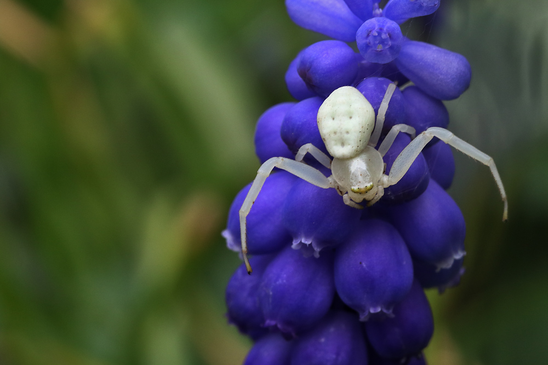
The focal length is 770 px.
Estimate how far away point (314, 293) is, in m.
0.05
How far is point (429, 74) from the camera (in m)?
0.04
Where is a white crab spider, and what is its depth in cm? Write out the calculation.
Pixel: (358, 154)
Endpoints: (257, 173), (485, 154)
Span in the image = √((485 − 257)² + (173 − 154)²) = 229 px
Actual span ≈ 1.4 cm
Depth = focal length × actual span ÷ span in the image = 770 × 1.4 ÷ 229 = 4.7 cm
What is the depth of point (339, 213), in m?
0.04
